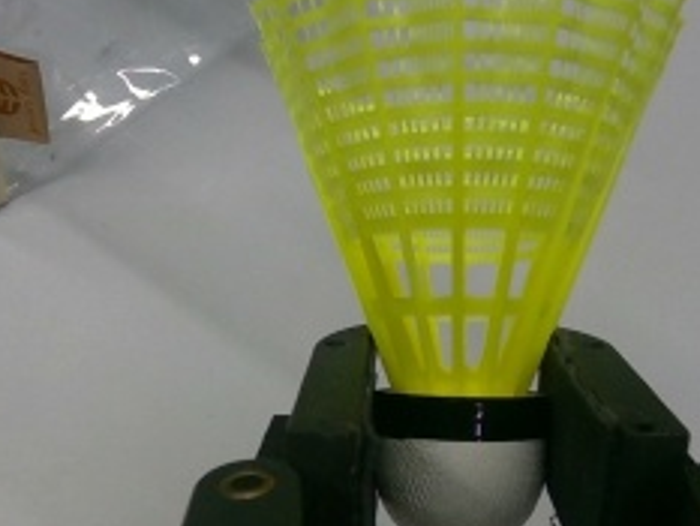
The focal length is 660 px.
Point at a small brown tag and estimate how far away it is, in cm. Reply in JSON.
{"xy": [19, 103], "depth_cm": 23.0}
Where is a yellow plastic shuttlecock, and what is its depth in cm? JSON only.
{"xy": [470, 88], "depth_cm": 7.4}
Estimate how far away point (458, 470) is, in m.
0.086
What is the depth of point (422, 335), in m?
0.087
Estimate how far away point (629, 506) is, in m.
0.074
